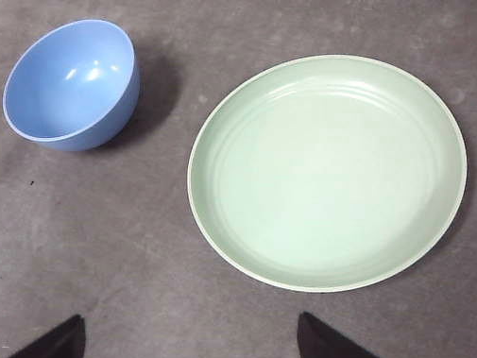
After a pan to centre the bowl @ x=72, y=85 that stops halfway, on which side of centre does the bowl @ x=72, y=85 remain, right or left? left
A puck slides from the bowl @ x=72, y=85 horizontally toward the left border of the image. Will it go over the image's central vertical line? no
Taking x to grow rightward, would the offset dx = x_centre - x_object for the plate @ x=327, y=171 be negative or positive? negative
